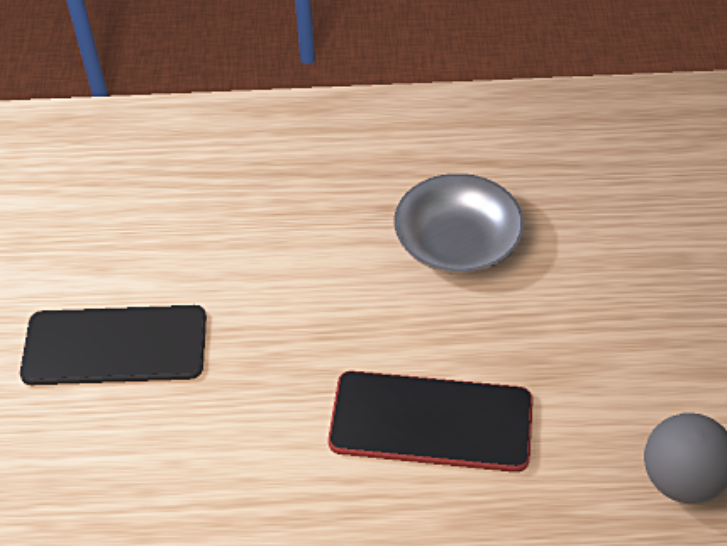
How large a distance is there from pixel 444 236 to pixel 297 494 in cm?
28.1

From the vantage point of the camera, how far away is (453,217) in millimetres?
1093

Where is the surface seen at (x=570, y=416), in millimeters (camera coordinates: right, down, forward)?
(164, 114, 966)

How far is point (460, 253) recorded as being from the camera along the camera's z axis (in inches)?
42.03

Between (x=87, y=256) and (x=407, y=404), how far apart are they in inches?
12.87

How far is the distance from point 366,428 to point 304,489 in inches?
2.73

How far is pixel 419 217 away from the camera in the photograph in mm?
1089

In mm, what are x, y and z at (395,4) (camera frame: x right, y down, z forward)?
(61, -511, 2317)

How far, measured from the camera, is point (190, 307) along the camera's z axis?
103.3 centimetres

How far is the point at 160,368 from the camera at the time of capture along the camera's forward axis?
99.4 centimetres

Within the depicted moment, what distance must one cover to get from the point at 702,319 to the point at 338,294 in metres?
0.307

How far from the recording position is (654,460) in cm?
88.7

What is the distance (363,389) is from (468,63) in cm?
133.2

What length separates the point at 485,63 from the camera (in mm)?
2206

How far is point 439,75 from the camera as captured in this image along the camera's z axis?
2.190 m

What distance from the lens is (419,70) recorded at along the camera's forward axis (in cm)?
220.0

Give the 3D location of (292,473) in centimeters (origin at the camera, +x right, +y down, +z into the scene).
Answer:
(-5.5, 15.6, 94.0)
